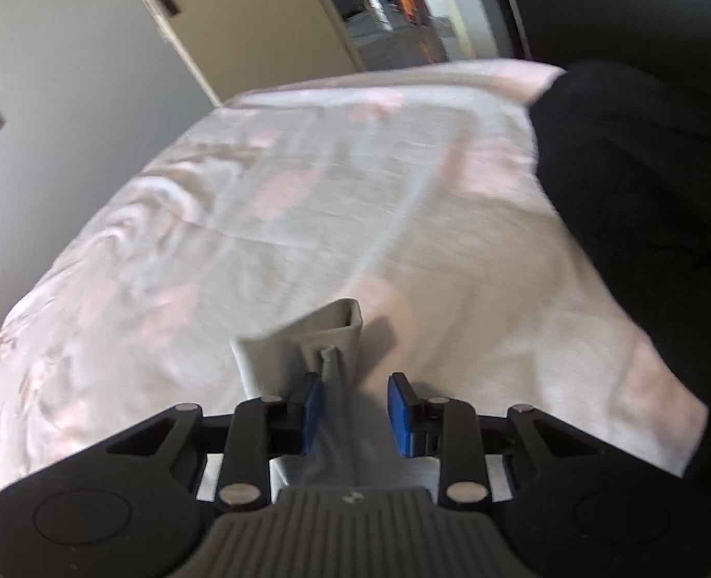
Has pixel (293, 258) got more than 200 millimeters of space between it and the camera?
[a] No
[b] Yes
[b]
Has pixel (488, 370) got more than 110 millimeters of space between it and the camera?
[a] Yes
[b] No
[a]
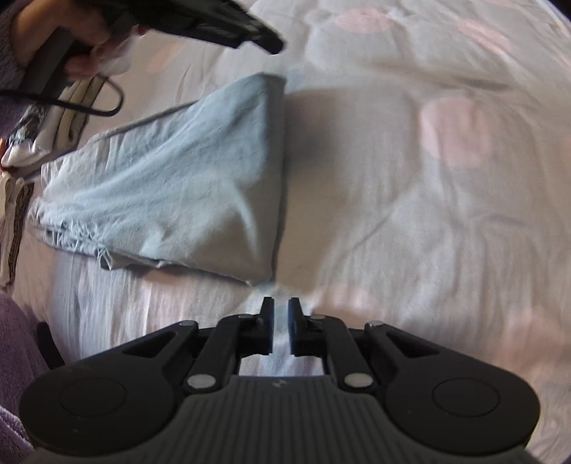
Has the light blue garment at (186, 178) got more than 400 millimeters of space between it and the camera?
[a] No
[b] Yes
[a]
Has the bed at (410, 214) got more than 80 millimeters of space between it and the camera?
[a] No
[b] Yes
[b]
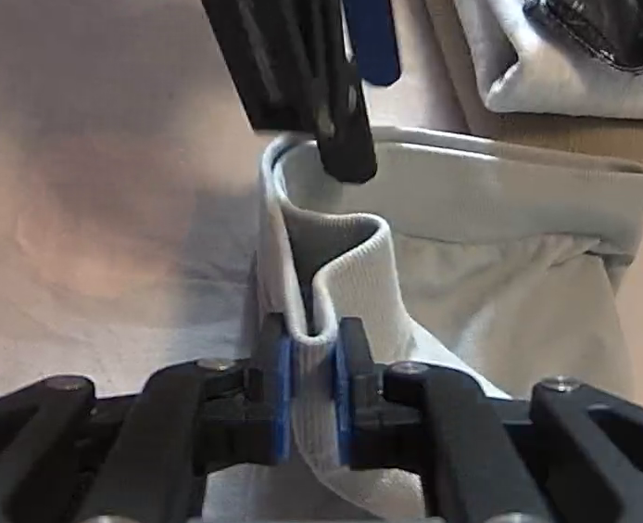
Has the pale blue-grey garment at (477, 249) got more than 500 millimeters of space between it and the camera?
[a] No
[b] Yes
[a]
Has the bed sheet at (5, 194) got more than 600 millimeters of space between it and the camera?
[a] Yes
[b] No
[b]
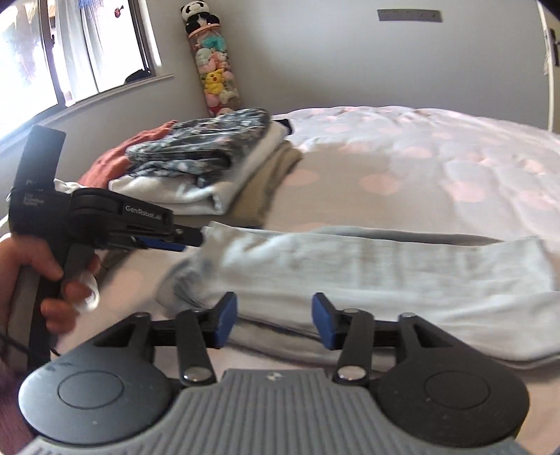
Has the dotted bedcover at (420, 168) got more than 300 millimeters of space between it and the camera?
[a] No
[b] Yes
[b]
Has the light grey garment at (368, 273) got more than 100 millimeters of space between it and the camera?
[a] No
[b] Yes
[b]
